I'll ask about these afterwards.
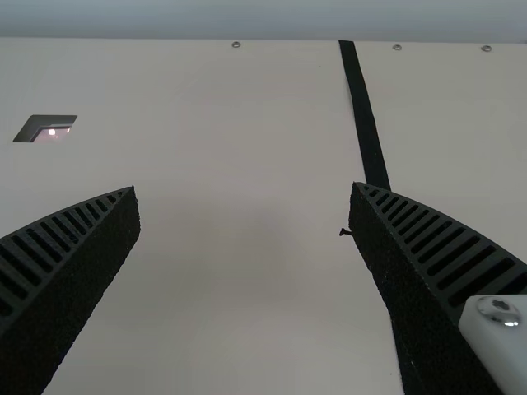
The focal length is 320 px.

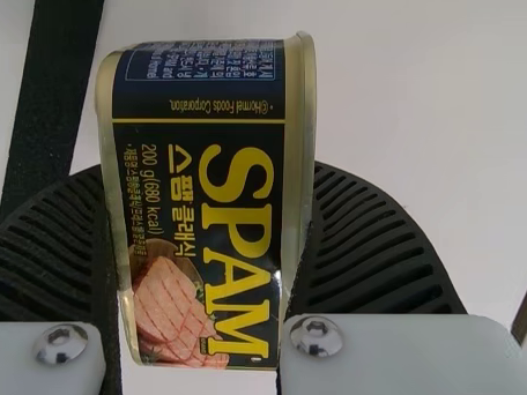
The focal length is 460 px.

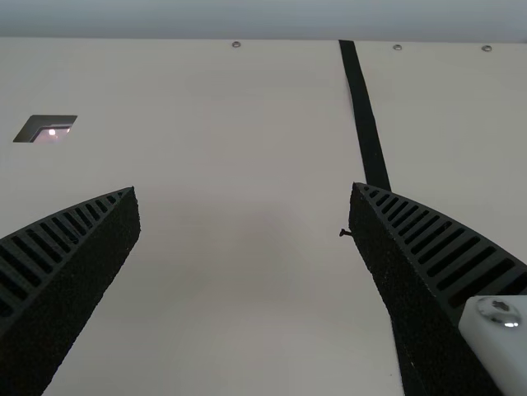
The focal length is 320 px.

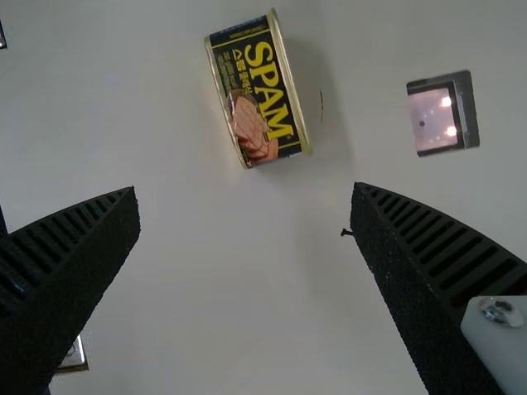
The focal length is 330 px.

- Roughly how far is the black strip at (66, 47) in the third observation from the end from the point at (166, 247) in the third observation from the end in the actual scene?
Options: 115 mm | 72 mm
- 115 mm
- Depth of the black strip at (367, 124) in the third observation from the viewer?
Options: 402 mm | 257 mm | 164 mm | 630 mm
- 402 mm
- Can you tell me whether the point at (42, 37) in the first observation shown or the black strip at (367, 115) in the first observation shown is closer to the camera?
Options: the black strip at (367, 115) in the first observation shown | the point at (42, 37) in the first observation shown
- the black strip at (367, 115) in the first observation shown
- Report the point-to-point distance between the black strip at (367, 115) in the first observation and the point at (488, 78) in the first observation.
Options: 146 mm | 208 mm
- 208 mm
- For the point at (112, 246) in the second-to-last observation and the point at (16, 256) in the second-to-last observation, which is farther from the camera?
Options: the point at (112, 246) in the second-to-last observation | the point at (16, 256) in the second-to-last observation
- the point at (112, 246) in the second-to-last observation
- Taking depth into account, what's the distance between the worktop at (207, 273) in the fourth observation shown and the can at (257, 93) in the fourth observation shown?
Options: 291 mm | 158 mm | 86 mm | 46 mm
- 158 mm
